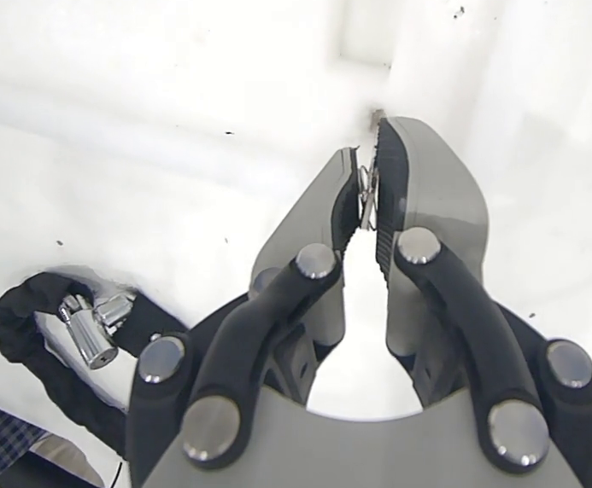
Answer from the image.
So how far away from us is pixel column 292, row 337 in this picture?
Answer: roughly 87 mm
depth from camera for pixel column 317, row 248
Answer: roughly 93 mm
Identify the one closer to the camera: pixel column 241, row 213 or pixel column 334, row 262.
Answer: pixel column 334, row 262
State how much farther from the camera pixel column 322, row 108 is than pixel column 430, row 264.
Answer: roughly 70 mm
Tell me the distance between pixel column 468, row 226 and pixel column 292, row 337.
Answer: roughly 44 mm
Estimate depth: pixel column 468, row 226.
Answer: roughly 90 mm
